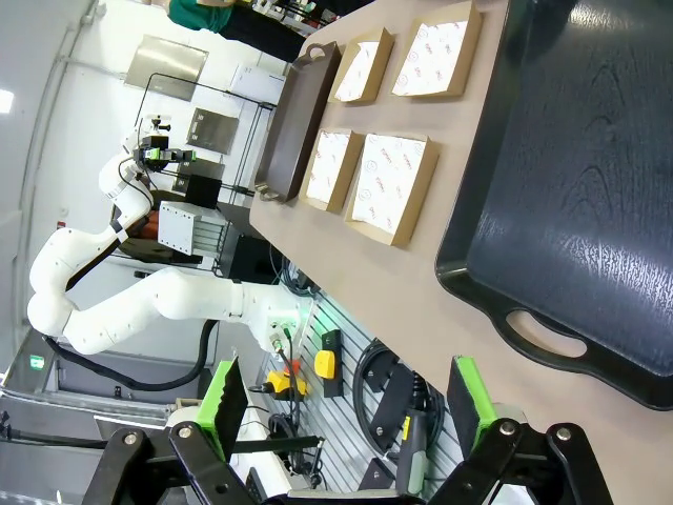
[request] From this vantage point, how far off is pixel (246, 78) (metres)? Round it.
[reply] 3.67 metres.
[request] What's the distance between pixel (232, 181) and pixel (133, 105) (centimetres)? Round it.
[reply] 143 centimetres.
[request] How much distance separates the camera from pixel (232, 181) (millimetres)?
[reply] 4173 millimetres.
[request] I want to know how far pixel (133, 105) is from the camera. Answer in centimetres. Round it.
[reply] 327 centimetres.
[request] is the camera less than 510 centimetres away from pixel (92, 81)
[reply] Yes.
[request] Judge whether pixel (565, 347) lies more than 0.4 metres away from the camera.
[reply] No.
